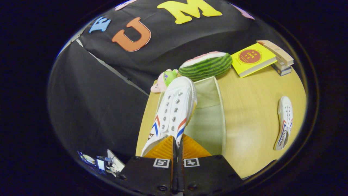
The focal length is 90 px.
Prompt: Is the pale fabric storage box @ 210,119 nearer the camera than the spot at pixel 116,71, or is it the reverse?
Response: The pale fabric storage box @ 210,119

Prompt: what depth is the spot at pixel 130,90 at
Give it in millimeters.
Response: 899mm

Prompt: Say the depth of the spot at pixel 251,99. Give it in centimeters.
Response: 26.5cm

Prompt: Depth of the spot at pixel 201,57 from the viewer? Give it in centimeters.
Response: 35.8cm

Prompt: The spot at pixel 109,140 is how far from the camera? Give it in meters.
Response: 0.580m

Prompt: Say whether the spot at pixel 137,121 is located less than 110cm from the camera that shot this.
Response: Yes

